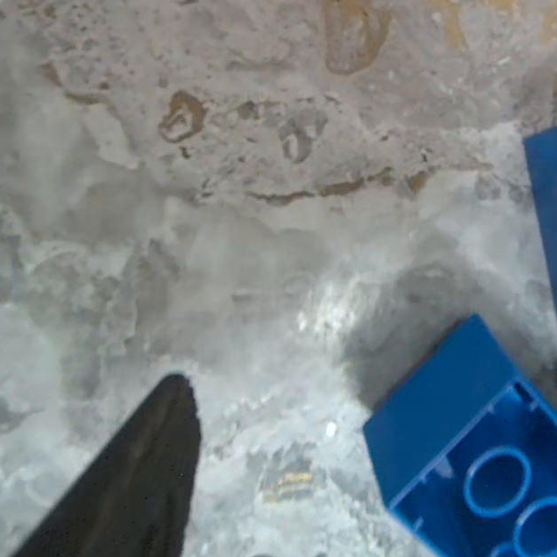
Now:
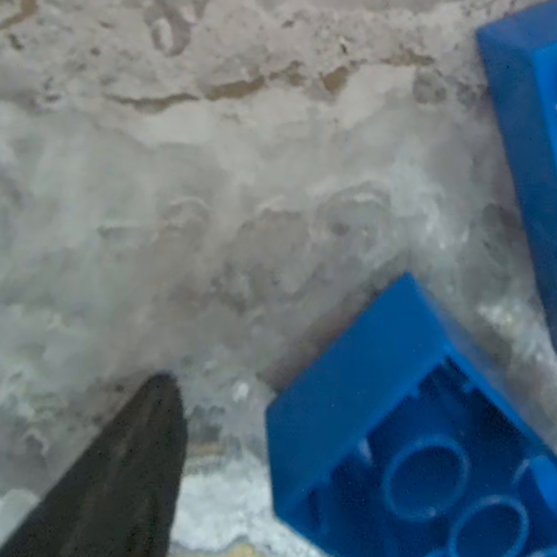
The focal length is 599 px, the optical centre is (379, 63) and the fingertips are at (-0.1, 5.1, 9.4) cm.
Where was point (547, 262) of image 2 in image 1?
out of view
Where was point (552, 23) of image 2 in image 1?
out of view
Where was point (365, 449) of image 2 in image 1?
[445, 465]
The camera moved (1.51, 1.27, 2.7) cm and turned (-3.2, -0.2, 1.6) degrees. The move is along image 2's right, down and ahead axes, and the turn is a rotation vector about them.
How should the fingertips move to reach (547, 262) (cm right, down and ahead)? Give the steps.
Same point in image 1: out of view, so can't triangulate
Depth ≈ 10.1 cm
Right of the camera ≈ 2.8 cm
Down from the camera ≈ 3.1 cm
From the fingertips = (right, down, depth) − fingertips = (2.8, 3.1, 10.1) − (-0.1, 5.1, 9.4) = (2.9, -2.0, 0.7) cm
Would the fingertips close on that exact spot? maybe
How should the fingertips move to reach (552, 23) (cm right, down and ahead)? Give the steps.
Same point in image 1: out of view, so can't triangulate
Depth ≈ 8.8 cm
Right of the camera = (x − centre x) × depth / focal length = (552 − 379) × 8.8 / 599 = 2.5 cm
Down from the camera = (y − centre y) × depth / focal length = (23 − 63) × 8.8 / 599 = -0.6 cm
From the fingertips = (right, down, depth) − fingertips = (2.5, -0.6, 8.8) − (-0.1, 5.1, 9.4) = (2.6, -5.7, -0.6) cm
Would the fingertips close on that exact spot? no
